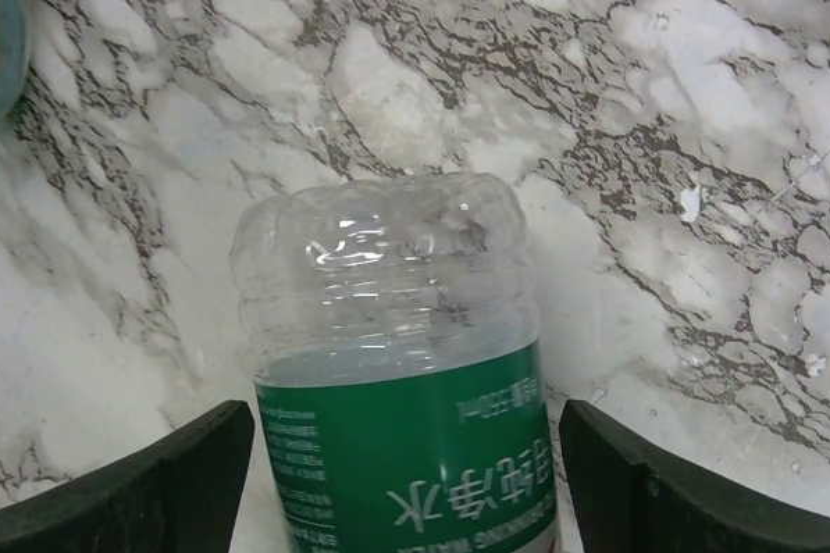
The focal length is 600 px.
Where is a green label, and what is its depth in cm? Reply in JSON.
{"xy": [410, 457], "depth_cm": 10.8}
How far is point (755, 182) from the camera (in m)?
0.155
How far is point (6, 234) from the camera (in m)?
0.170
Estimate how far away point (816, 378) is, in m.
0.162
